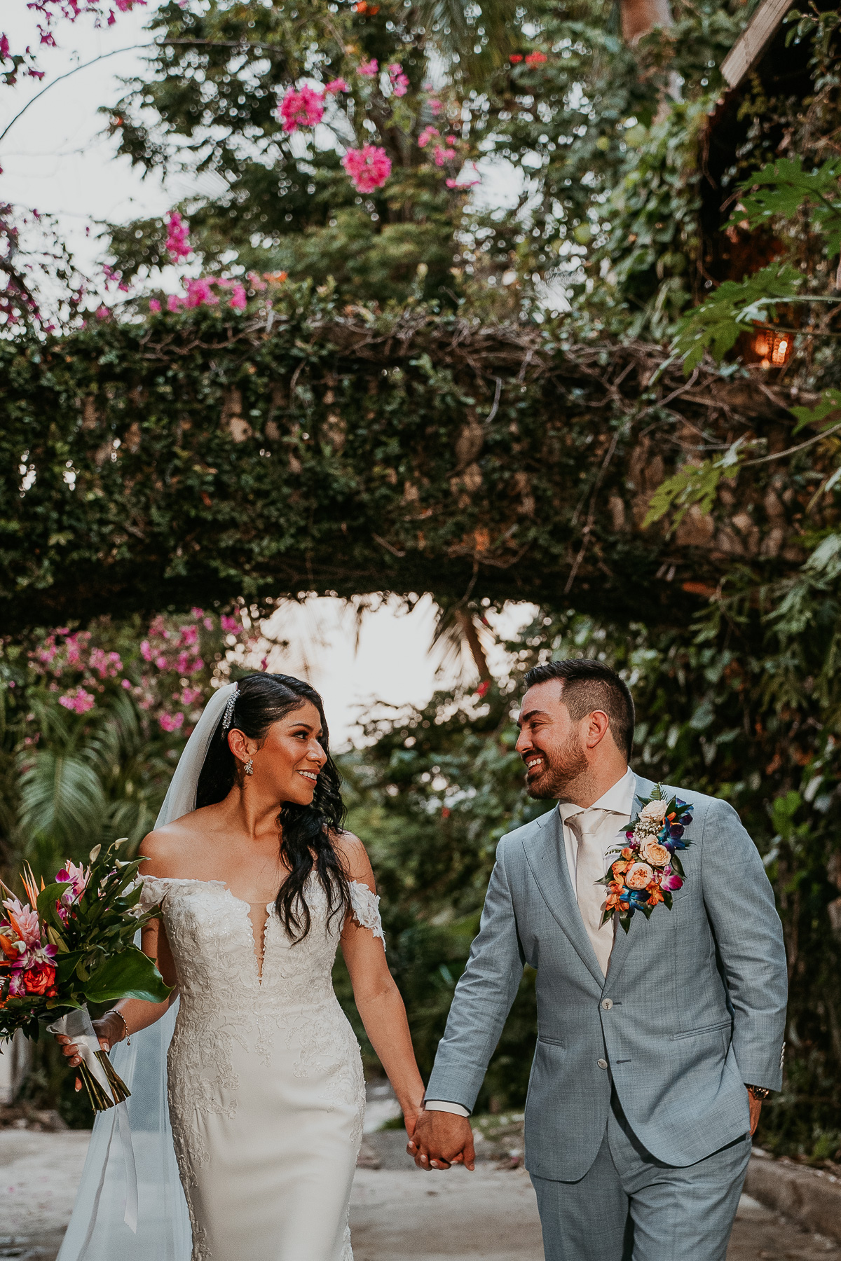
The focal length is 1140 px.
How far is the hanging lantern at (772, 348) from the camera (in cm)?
674.4
